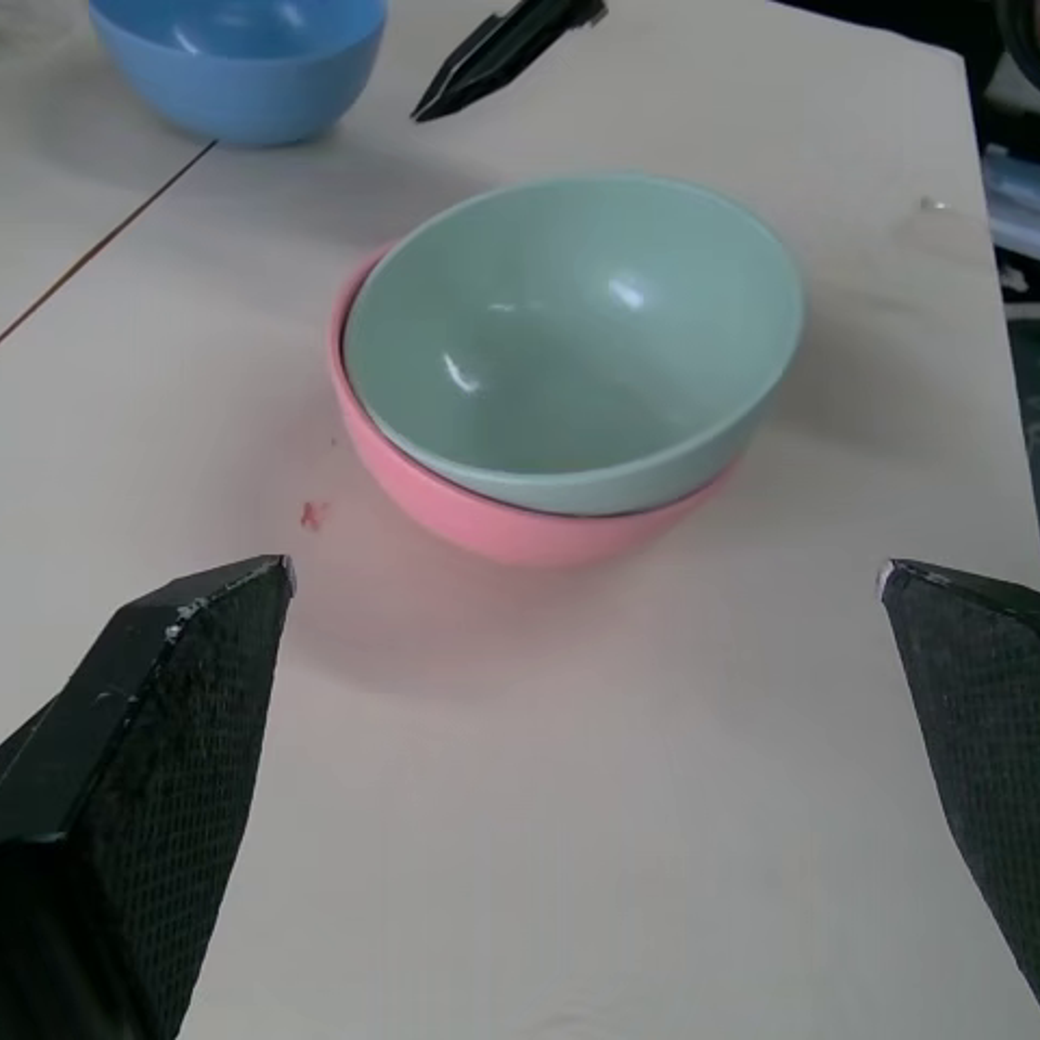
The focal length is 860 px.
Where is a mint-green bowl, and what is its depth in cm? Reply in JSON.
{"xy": [575, 345], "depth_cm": 30.6}
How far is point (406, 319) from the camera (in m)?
0.277
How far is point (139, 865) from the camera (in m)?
0.063
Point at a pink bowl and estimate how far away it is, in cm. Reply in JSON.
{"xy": [512, 536], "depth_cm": 22.8}
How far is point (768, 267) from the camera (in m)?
0.259
